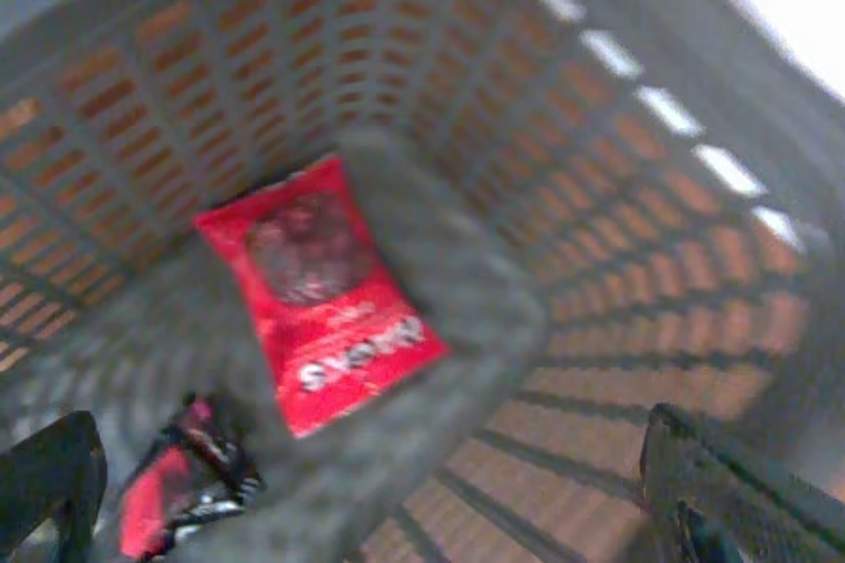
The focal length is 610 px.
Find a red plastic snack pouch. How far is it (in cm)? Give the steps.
Pixel: (349, 339)
Edges: (264, 190), (372, 397)
Span in the image = sqrt((372 - 264)^2 + (397 - 190)^2) = 233 px
Physical span: about 16.1 cm
Depth = focal length * physical span / span in the image = 610 * 16.1 / 233 = 42.2 cm
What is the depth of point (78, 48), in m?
0.243
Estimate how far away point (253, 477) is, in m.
0.398
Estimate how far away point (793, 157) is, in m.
0.230
